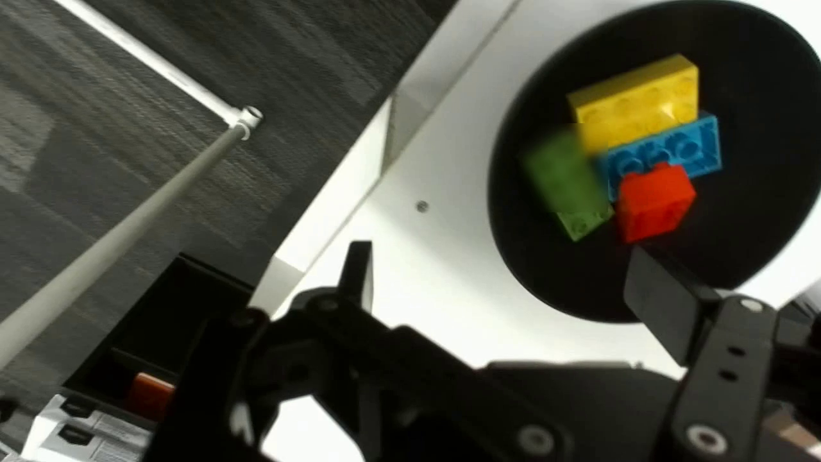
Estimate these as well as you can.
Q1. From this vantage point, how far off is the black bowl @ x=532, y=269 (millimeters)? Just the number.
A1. 274

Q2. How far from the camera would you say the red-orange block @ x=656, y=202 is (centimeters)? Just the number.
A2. 26

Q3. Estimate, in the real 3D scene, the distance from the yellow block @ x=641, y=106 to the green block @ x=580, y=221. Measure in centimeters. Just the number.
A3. 7

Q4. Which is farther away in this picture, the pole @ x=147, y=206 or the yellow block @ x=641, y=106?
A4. pole

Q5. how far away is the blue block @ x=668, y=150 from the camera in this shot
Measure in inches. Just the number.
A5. 10

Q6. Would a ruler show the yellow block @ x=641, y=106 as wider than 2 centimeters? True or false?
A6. True.

